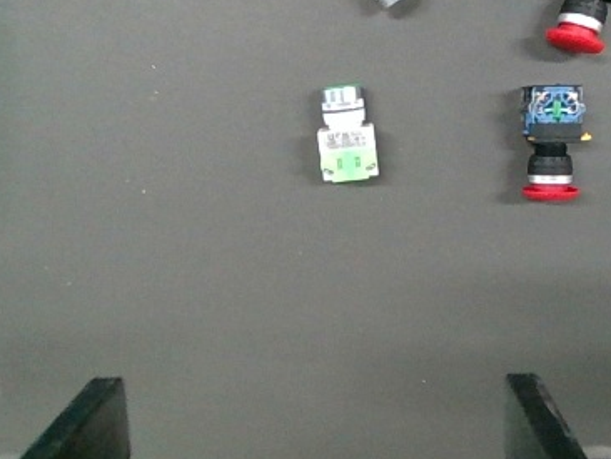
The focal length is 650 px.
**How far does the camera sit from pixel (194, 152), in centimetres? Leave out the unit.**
45.2

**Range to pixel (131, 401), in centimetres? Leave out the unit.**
50.2

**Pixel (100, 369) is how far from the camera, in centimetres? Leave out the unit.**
49.7

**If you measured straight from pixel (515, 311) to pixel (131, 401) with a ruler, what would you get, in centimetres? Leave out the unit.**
29.0

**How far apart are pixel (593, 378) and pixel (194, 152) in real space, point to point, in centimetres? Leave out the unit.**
33.3

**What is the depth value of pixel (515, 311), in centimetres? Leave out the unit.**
46.3

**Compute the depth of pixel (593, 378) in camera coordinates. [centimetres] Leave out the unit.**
47.1

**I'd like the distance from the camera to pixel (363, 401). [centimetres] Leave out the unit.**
48.9

